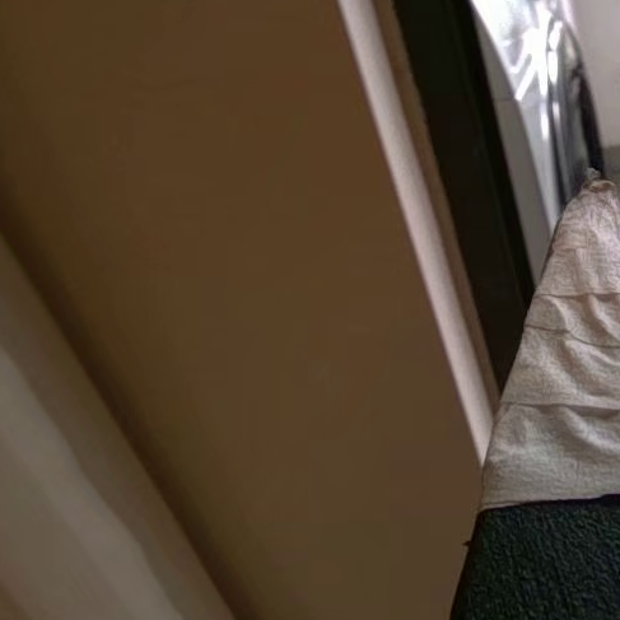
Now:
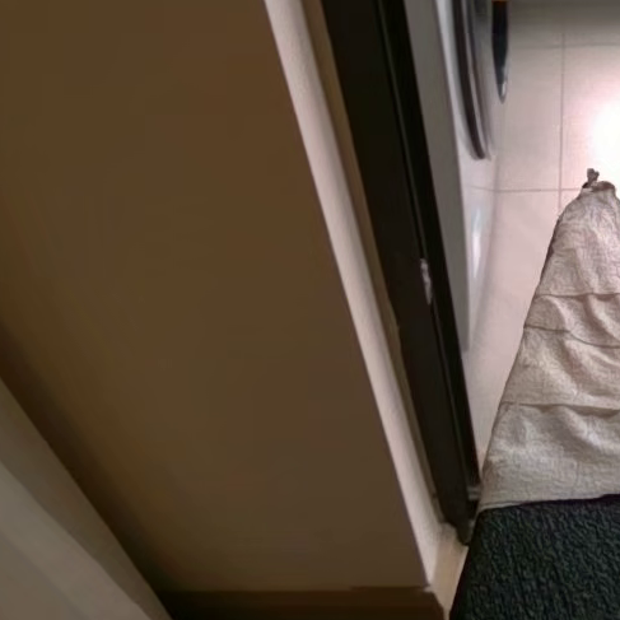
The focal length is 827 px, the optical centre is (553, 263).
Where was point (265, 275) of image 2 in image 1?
[425, 482]
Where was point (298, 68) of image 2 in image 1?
[448, 316]
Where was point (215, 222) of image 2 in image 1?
[385, 442]
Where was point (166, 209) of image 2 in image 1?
[347, 434]
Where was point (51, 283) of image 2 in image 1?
[255, 498]
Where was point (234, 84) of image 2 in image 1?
[402, 337]
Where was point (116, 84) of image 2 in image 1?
[312, 344]
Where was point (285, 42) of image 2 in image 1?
[439, 300]
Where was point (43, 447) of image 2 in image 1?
out of view
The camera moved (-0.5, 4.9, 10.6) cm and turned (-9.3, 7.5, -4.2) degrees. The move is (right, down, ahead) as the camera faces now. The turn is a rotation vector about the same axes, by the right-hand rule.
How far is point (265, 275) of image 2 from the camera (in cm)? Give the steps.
In image 1: (425, 482)
Lens distortion: small
Corrected for the turn = (425, 482) rotated by (9.3, -7.5, 4.2) degrees = (305, 334)
Shift in y = 334 - 275 = 59 px
Pixels from centre = 334 - 263 = 71 px
Depth = (focal length * move down - pixels from centre * move ahead) / shift = (827 * 4.9 - 71 * 10.6) / 59 = (4052.3 - 752.6) / 59 = 3299.7 / 59 = 55.9 cm
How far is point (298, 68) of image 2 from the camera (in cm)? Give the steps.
In image 1: (448, 316)
Lens distortion: small
Corrected for the turn = (448, 316) rotated by (9.3, -7.5, 4.2) degrees = (336, 169)
Shift in y = 169 - 68 = 101 px
Pixels from centre = 169 - 263 = -94 px
Depth = (focal length * move down - pixels from centre * move ahead) / shift = (827 * 4.9 - (-94) * 10.6) / 101 = (4052.3 - (-996.4)) / 101 = 5048.7 / 101 = 50.0 cm
